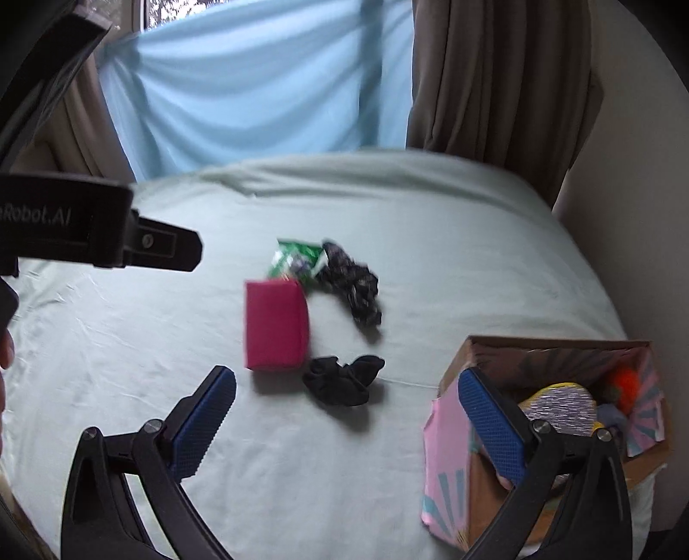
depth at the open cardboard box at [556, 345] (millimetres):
176
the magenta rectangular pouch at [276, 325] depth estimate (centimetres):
25
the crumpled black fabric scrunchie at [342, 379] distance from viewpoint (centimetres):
23
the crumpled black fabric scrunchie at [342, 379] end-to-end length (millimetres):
69
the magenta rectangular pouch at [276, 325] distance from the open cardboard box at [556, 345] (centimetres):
27
